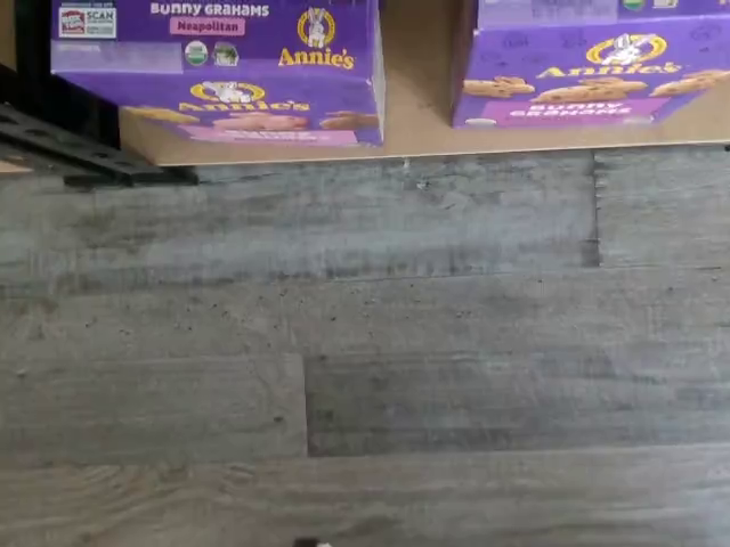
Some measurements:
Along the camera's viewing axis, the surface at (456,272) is 55.4 centimeters out.
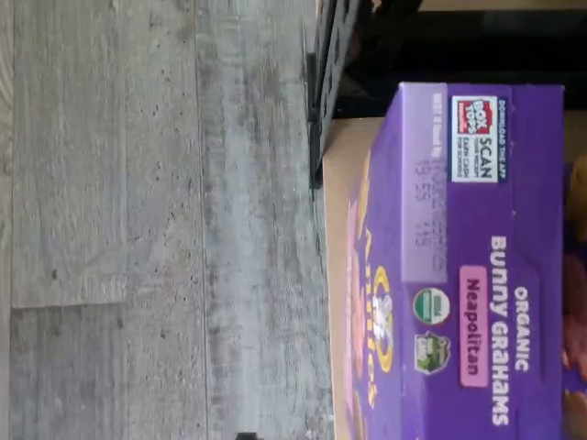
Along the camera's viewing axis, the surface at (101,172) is 42.7 centimeters out.
